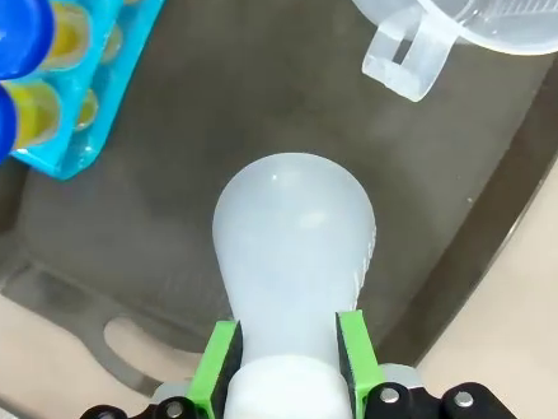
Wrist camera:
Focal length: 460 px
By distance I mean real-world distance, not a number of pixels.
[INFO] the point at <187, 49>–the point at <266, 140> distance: 7 centimeters.
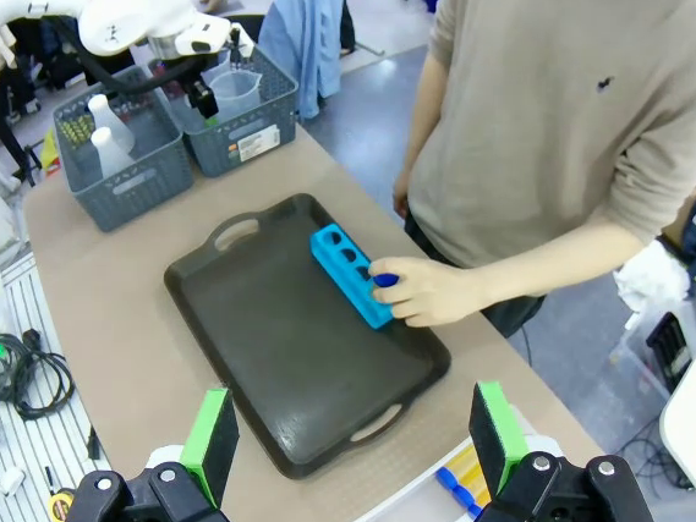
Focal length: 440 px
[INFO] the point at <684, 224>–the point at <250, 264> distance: 201 centimeters.
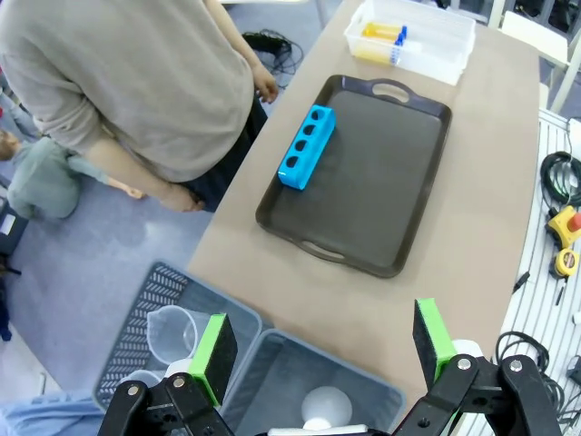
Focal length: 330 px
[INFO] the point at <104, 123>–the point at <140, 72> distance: 16 centimeters.
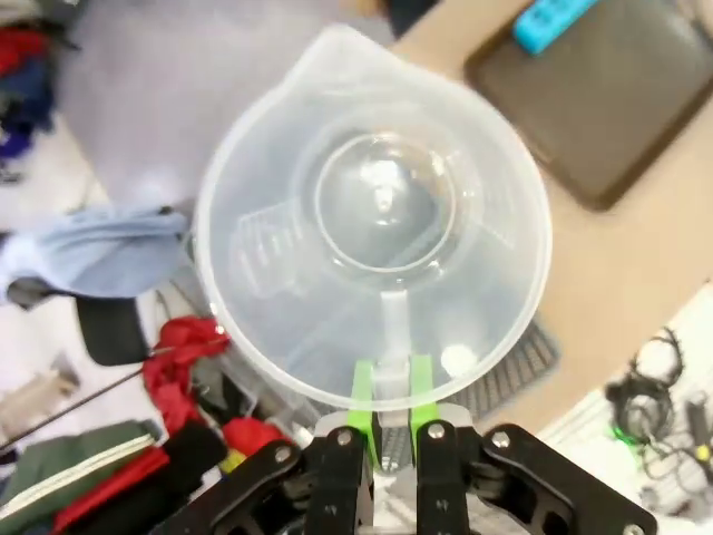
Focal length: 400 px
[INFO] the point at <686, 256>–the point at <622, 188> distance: 17 centimeters.
